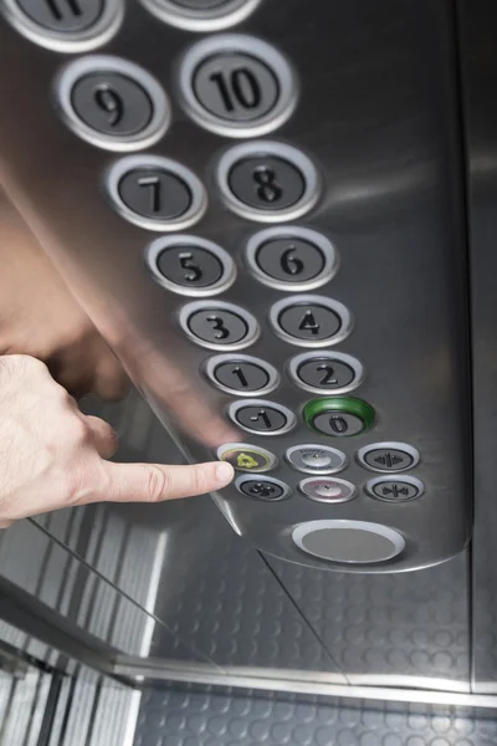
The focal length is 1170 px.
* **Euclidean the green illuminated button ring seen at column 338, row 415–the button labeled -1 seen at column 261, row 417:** 41 mm
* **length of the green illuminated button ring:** 32 mm
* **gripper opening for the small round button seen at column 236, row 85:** 35 mm
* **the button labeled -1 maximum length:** 32 mm
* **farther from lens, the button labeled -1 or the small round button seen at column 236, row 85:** the button labeled -1
